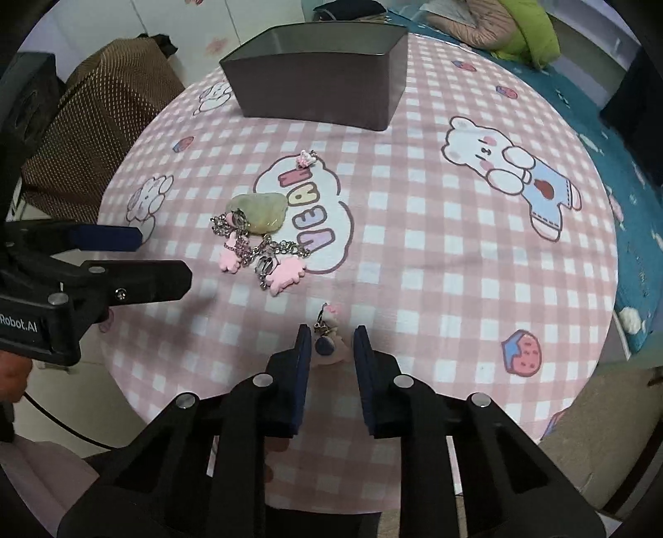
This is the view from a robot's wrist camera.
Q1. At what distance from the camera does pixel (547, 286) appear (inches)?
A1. Roughly 4.7 in.

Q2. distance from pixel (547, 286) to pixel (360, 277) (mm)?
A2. Approximately 122 mm.

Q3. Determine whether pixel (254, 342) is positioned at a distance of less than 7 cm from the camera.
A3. No.

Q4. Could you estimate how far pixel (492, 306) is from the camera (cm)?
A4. I'd estimate 12.1 cm.

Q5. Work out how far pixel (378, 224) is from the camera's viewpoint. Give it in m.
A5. Approximately 0.148 m.

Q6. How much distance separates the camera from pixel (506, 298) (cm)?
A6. The depth is 12.1 cm.

